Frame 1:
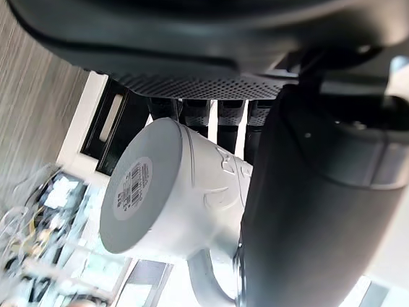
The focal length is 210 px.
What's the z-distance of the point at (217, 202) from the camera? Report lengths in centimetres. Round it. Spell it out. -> Nine centimetres.
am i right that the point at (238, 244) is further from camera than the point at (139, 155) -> No.
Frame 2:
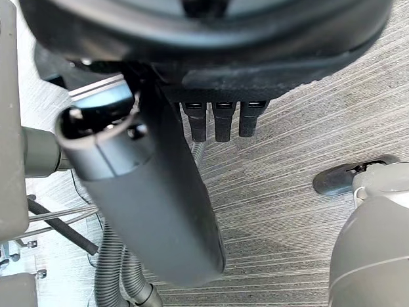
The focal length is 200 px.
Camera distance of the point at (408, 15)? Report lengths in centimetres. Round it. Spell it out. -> Forty-eight centimetres.
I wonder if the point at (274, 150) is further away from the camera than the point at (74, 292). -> No.
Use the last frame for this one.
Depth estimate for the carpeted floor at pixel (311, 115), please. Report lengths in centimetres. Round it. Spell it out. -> Fifty-nine centimetres.
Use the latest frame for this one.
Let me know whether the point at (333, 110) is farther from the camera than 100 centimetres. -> No.
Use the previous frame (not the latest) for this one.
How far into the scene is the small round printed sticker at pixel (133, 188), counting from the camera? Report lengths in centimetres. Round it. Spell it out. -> Ten centimetres.
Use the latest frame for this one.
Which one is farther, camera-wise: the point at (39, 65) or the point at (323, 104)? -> The point at (323, 104).
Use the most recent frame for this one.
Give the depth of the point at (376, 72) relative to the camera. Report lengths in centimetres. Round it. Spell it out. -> Fifty-one centimetres.
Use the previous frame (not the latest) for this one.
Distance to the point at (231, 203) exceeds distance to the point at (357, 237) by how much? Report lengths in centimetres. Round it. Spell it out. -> Five centimetres.
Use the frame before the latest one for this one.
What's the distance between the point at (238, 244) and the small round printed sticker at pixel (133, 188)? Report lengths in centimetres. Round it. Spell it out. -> Six centimetres.
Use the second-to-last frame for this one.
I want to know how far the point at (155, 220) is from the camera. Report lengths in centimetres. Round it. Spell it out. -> Eight centimetres.
